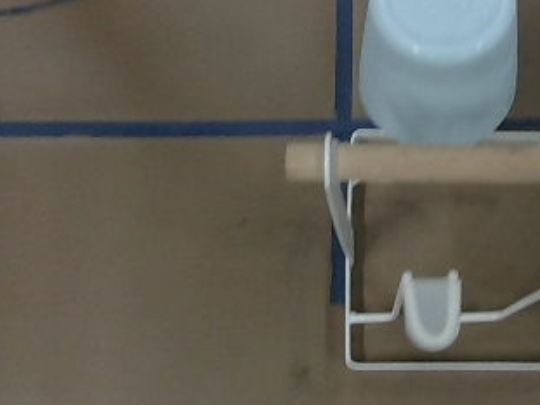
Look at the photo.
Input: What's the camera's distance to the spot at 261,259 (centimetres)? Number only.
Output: 45.7
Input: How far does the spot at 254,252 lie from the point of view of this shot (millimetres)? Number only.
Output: 459
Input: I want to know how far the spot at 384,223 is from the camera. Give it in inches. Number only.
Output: 17.7
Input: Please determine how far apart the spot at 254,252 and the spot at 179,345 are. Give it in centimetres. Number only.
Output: 6.4
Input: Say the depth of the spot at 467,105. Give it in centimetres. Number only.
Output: 32.8
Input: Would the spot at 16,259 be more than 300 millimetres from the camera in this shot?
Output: Yes.
